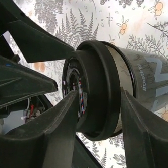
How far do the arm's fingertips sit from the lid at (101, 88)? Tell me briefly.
Something like 6 millimetres.
